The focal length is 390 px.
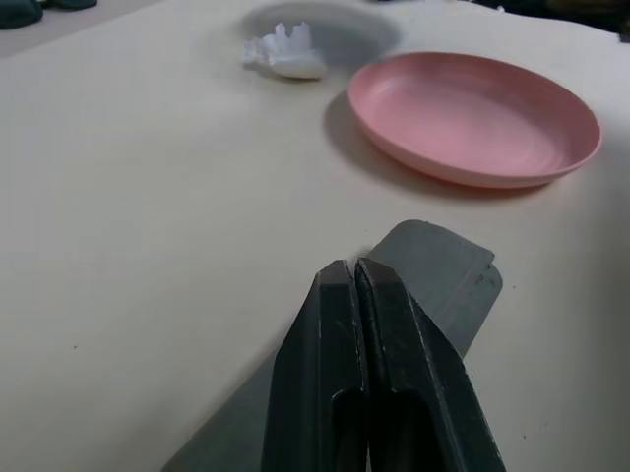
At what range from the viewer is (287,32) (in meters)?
0.435

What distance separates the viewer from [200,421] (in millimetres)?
149

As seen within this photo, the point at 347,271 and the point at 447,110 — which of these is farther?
the point at 447,110

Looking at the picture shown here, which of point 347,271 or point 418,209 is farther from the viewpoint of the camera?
point 418,209

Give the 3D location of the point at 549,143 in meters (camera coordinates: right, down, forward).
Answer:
(0.184, -0.074, 0.304)

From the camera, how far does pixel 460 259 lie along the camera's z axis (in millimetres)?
182

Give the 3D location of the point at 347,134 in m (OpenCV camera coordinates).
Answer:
(0.025, -0.079, 0.301)

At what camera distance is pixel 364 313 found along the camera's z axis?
7.3cm

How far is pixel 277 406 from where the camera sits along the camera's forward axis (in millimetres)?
59

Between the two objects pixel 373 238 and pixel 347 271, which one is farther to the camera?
pixel 373 238

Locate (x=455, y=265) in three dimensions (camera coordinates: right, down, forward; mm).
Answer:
(64, 13, 179)

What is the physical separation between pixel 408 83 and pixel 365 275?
0.319 m

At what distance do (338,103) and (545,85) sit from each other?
184mm

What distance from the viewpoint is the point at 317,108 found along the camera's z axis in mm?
326

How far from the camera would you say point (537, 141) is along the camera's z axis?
30.6 centimetres

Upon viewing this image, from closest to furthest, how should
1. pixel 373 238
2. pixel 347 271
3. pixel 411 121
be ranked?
pixel 347 271 < pixel 373 238 < pixel 411 121

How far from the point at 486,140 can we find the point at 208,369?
264mm

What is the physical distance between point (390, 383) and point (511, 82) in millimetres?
378

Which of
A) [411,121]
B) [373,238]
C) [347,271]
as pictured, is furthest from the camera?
[411,121]

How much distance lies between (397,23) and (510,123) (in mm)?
231

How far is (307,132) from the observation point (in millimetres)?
300

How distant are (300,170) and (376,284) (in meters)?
0.198

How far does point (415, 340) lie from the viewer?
0.215ft
